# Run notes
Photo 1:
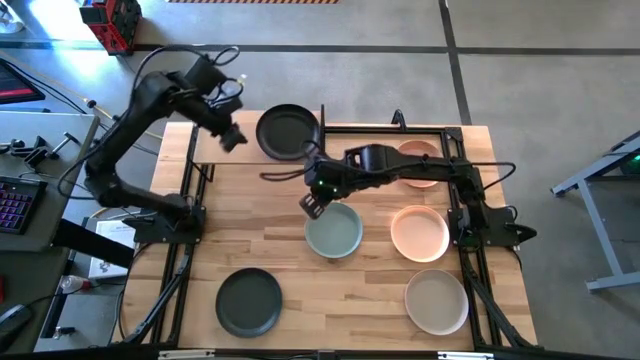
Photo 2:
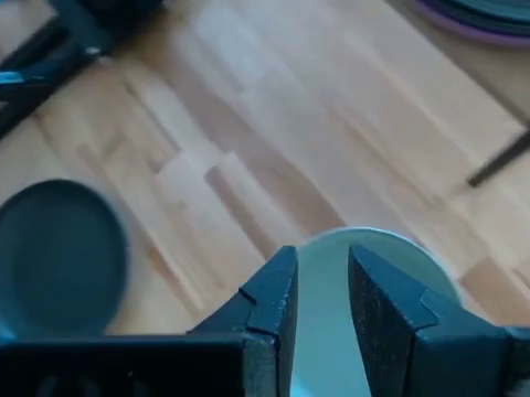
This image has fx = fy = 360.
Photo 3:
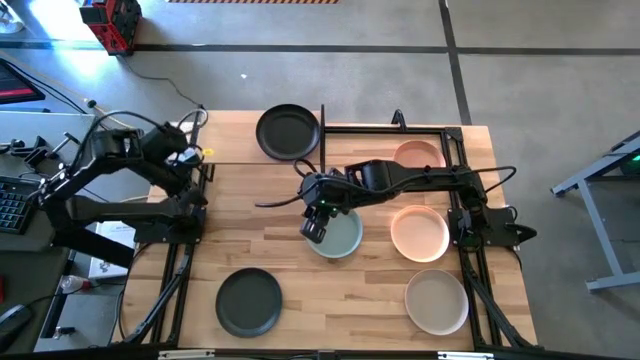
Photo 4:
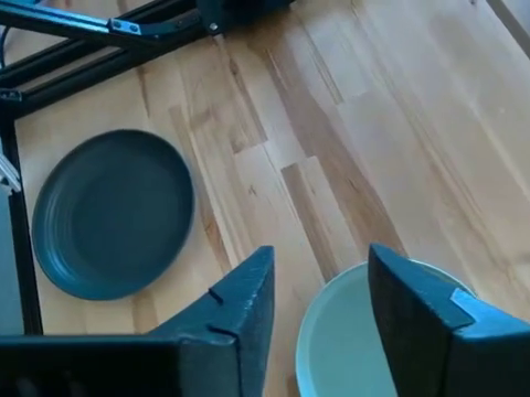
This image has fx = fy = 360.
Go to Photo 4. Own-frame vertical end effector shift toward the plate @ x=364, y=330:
Down.
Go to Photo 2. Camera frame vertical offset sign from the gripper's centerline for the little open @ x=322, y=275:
Down.
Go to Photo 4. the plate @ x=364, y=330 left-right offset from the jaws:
Right 2.5 inches.
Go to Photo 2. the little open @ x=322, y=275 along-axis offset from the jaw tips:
8.3 inches.
